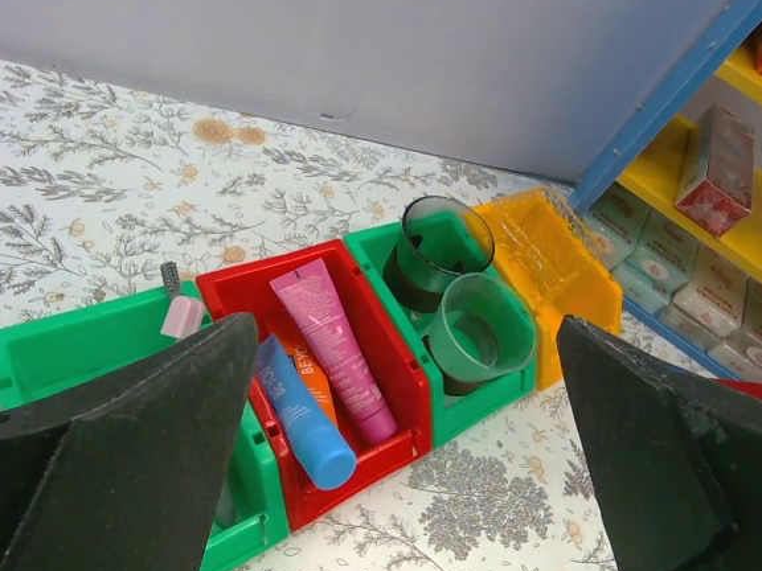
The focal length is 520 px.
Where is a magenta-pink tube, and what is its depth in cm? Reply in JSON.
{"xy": [307, 292], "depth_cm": 40.4}
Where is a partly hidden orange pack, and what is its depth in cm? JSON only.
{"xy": [281, 325], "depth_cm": 42.7}
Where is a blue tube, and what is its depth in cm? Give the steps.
Location: (322, 451)
Opposite edges: (282, 426), (316, 403)
Size in pixels = √((316 - 282)² + (426 - 403)²) = 41 px
True size ≈ 2.5 cm
Depth = focal length · true size / size in pixels = 520 · 2.5 / 41 = 31.7 cm
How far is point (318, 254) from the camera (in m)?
0.415
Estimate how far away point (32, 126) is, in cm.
48.0
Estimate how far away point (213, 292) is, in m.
0.359
